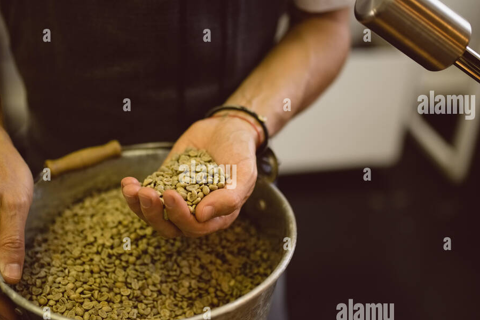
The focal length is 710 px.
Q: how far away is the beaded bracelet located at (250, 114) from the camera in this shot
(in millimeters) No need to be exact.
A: Estimated at 764mm.
